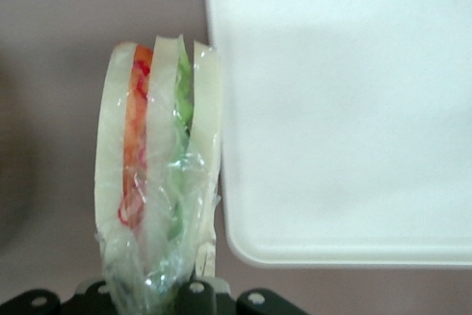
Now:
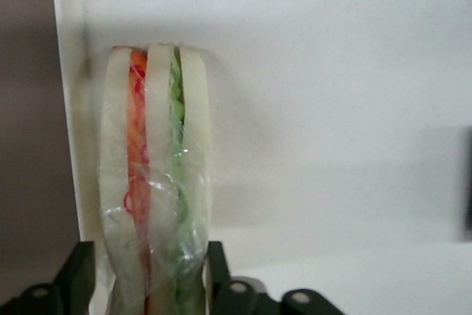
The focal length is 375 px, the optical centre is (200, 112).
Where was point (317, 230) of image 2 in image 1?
[403, 153]
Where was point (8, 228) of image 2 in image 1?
hidden
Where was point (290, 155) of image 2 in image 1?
[379, 95]
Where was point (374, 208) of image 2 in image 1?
[449, 133]
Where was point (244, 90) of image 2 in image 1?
[342, 48]
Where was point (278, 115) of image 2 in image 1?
[369, 65]
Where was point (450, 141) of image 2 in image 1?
out of view
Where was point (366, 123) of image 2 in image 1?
[439, 66]
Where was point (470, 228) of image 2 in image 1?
out of view
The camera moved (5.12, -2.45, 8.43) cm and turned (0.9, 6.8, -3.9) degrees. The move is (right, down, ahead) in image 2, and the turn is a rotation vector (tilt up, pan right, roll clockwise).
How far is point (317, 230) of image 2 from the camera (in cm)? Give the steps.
Match in image 1: (403, 153)
Lens distortion: small
With the camera's turn undone = (403, 153) rotated by (-0.9, -6.8, 3.9) degrees = (346, 168)
Parallax in y = 168 - 230 = -62 px
Pixels from centre = 168 - 112 = 56 px
Depth = (focal length * move down - pixels from centre * move ahead) / parallax = (375 * (-2.45) - 56 * 8.43) / (-62) = (-918.75 - 472.08) / (-62) = -1390.83 / (-62) = 22.4 cm
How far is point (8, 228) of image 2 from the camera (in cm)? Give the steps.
Match in image 1: hidden, so can't triangulate
Depth ~ 23.5 cm
